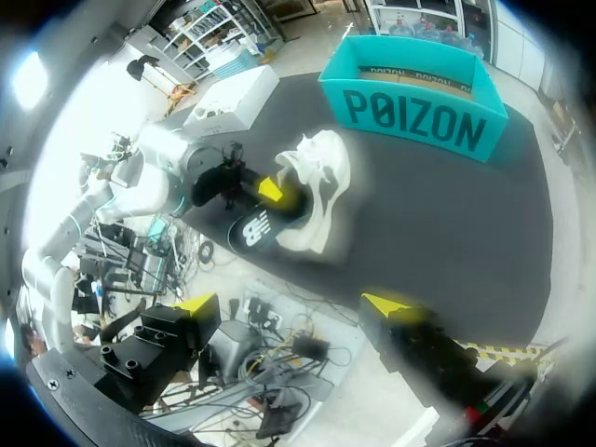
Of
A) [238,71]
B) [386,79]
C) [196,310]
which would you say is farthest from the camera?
[238,71]

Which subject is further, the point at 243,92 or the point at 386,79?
the point at 243,92

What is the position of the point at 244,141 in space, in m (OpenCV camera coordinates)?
(-0.160, -0.290, 0.616)

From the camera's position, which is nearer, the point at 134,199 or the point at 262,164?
the point at 134,199

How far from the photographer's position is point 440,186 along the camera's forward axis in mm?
316

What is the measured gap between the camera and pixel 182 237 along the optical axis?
183.8 centimetres

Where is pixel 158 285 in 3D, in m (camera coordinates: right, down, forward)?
(-1.416, 0.637, 1.688)

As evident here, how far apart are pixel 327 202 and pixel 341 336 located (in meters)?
0.834

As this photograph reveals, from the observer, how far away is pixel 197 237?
5.652ft

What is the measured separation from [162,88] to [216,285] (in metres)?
4.712

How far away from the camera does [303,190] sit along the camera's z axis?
1.173ft

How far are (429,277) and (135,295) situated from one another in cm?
343.9

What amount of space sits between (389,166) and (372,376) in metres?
1.043

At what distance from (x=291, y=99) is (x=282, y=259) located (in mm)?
536

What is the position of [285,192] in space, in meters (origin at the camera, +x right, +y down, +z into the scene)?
(-0.010, -0.058, 0.337)

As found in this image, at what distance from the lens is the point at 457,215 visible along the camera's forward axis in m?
0.287

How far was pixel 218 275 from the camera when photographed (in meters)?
1.492

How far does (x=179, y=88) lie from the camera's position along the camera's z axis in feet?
11.198

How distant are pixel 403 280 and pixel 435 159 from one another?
0.273 m

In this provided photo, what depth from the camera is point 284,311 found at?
3.466 ft

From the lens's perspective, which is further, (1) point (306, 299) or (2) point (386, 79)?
(1) point (306, 299)

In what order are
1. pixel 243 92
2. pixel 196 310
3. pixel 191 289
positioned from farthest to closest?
1. pixel 191 289
2. pixel 243 92
3. pixel 196 310

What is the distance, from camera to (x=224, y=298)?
139.5cm
